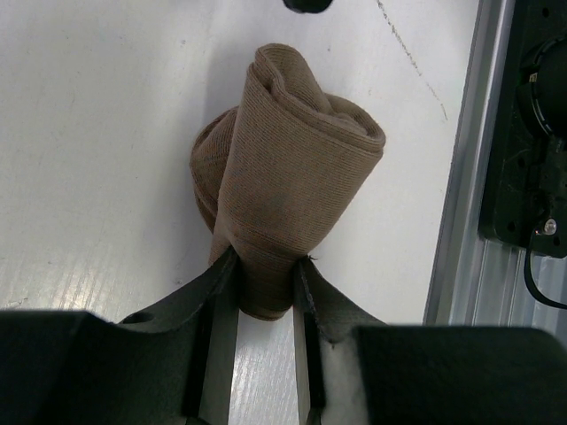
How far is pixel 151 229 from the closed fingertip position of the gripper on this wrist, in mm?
52

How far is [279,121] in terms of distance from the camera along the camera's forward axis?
0.112 m

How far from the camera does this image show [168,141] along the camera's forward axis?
0.503 ft

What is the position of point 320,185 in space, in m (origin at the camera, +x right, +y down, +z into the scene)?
(0.013, -0.010, 0.118)

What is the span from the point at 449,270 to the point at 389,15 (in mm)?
151

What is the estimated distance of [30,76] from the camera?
137 millimetres

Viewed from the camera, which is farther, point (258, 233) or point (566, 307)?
point (566, 307)

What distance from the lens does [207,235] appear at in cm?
15.8

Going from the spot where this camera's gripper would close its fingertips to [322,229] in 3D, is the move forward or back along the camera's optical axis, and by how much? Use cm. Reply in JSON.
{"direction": "back", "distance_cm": 2.4}

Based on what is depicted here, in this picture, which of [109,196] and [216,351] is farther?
[109,196]

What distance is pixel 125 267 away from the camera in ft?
0.480

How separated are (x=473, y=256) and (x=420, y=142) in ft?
0.248

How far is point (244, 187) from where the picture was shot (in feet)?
0.404

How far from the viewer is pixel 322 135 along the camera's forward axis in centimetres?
11.2

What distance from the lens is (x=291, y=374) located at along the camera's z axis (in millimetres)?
170

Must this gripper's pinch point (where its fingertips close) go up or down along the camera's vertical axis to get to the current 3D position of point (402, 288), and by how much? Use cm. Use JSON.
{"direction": "down", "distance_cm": 2.3}

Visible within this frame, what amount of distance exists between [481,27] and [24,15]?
0.245 meters

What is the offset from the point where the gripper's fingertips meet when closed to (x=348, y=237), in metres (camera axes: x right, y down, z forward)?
(0.041, -0.006, 0.033)

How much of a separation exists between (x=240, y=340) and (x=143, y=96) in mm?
118

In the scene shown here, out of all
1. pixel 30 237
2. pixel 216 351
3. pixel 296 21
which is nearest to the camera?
pixel 216 351

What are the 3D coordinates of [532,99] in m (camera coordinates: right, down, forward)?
(0.148, -0.068, 0.203)

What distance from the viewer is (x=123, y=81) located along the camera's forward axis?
14.8cm

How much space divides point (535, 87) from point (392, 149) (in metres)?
0.098

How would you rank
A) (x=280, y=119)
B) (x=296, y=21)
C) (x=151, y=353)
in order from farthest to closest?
1. (x=296, y=21)
2. (x=280, y=119)
3. (x=151, y=353)

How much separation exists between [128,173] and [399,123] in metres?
0.143

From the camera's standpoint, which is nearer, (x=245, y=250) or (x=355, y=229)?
(x=245, y=250)

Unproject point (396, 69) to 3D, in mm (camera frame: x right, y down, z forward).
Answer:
(65, -82, 195)
